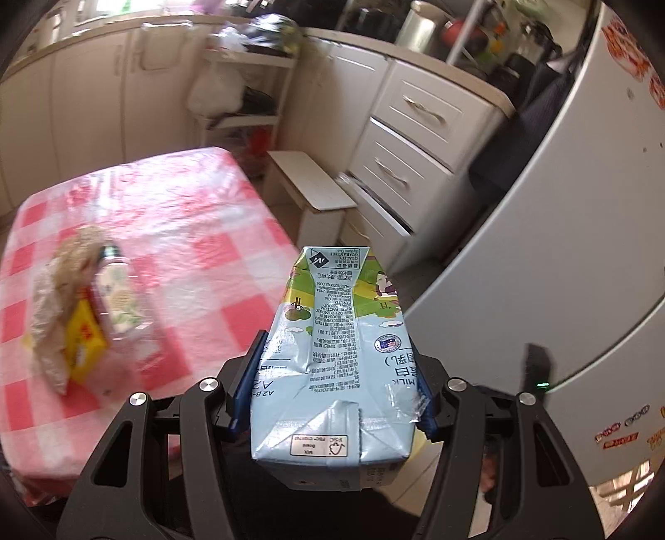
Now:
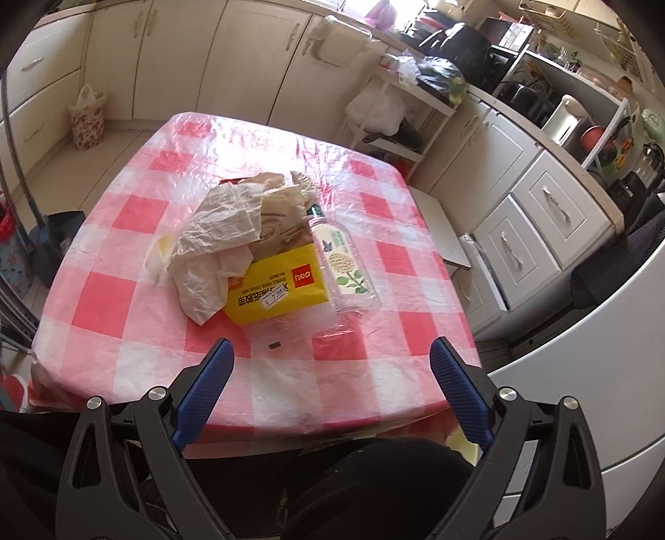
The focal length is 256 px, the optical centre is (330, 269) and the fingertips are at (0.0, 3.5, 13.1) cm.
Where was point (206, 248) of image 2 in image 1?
[42, 335]
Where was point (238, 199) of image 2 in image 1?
[48, 282]
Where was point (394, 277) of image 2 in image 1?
[214, 272]
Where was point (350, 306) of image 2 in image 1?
[135, 339]
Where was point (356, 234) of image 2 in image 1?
[169, 244]
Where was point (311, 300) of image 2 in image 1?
[97, 349]
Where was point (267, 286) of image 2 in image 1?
[77, 349]
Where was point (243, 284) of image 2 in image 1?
[69, 352]
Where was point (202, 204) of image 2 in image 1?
[33, 296]
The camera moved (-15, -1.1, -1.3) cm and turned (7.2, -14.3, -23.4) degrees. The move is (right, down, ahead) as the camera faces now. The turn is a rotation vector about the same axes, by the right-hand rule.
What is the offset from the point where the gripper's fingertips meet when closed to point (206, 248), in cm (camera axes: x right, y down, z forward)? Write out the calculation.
In image 1: (42, 335)
Lens distortion: too large to triangulate
Estimated depth ≈ 19.5 cm
Right of the camera ≈ -10.3 cm
Down from the camera ≈ -1.7 cm
From the fingertips = (right, down, depth) - fingertips = (-10.3, -1.7, 19.5) - (0.0, 3.5, 13.1) = (-10.3, -5.2, 6.4) cm
Between the fingers? no
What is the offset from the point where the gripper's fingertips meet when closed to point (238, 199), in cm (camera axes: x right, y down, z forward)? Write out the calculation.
In image 1: (48, 282)
Lens distortion: too large to triangulate
Estimated depth ≈ 21.7 cm
Right of the camera ≈ -8.4 cm
Down from the camera ≈ -6.4 cm
From the fingertips = (right, down, depth) - fingertips = (-8.4, -6.4, 21.7) - (0.0, 3.5, 13.1) = (-8.4, -9.9, 8.6) cm
Between the fingers? no
